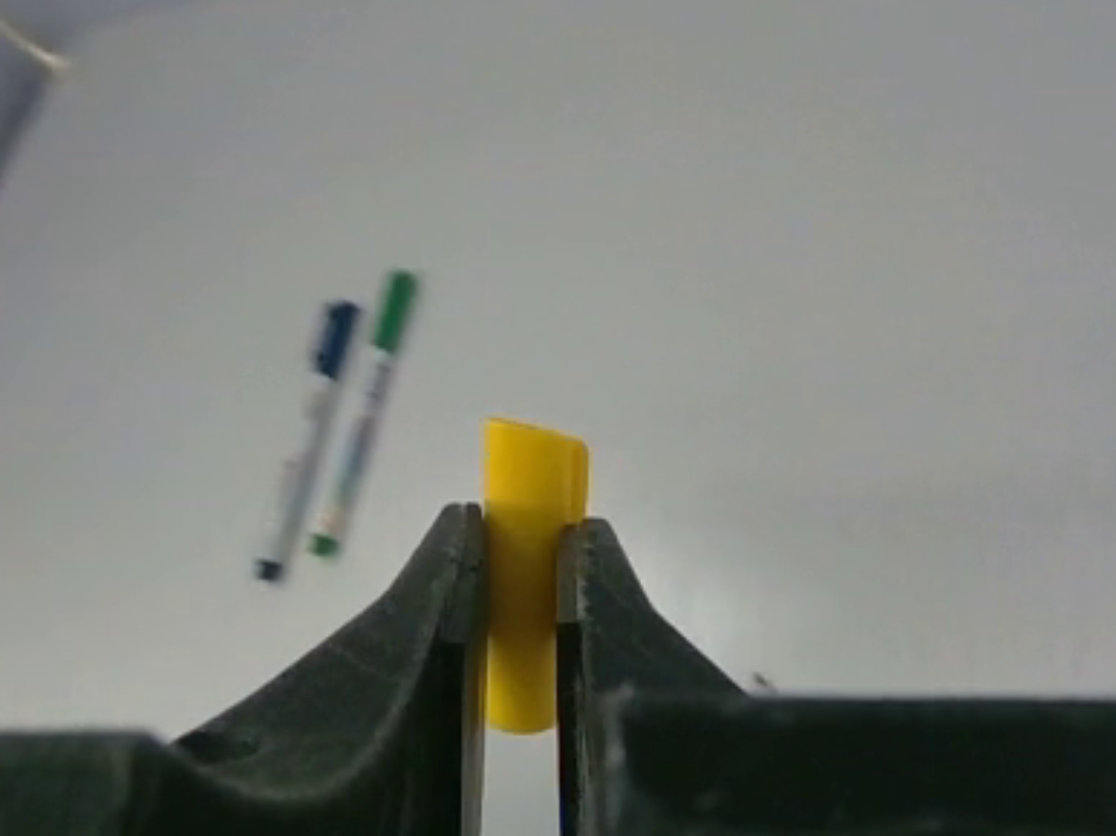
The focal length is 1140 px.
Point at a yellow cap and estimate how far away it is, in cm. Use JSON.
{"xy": [537, 471], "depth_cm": 14.3}
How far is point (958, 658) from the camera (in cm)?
34.8
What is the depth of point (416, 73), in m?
0.622
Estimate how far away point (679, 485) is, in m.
0.424
